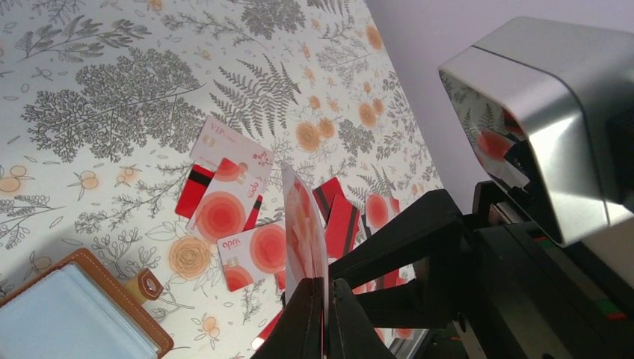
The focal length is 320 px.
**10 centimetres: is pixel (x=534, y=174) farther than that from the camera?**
No

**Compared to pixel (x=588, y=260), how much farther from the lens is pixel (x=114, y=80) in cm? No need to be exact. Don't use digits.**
Twenty centimetres

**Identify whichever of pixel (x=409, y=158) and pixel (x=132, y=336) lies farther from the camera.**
Pixel (x=409, y=158)

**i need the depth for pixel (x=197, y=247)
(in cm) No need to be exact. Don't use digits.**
Thirty-one centimetres

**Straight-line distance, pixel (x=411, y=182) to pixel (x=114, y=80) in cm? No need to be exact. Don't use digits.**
Forty-seven centimetres

